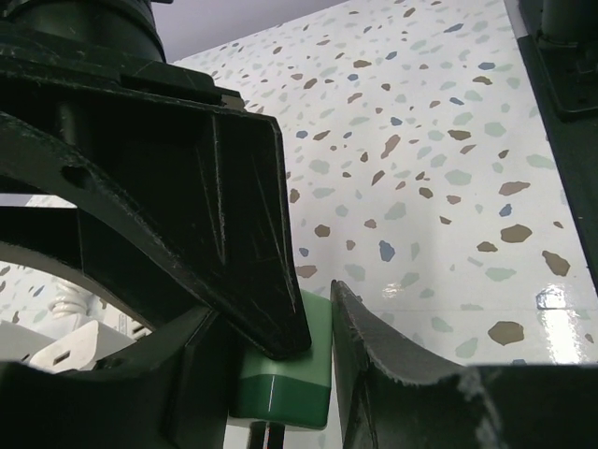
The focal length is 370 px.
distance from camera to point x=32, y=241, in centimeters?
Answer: 12.9cm
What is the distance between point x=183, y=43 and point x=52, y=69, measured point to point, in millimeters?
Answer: 696mm
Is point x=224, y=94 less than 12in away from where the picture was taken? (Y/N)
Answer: Y
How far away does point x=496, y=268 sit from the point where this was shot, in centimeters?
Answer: 23.9cm
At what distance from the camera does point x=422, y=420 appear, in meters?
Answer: 0.044m
